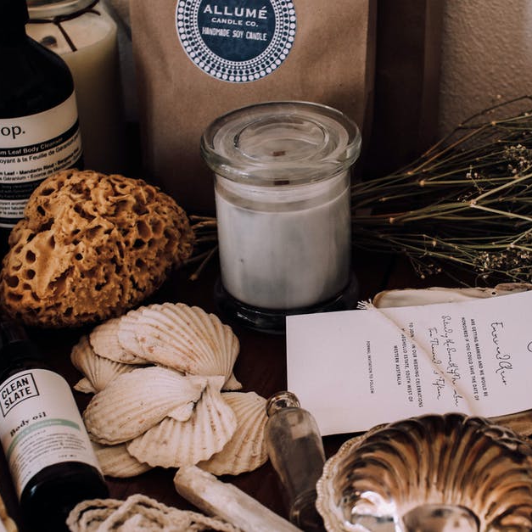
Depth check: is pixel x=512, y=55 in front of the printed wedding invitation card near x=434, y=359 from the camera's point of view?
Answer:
No.
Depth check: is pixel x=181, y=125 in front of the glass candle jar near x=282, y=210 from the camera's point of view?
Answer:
No.
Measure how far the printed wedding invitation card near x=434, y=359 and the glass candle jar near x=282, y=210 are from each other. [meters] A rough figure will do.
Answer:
Around 0.12 meters.
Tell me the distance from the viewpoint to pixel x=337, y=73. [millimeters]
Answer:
Around 823 millimeters.
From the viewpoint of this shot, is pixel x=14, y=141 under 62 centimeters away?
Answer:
No.
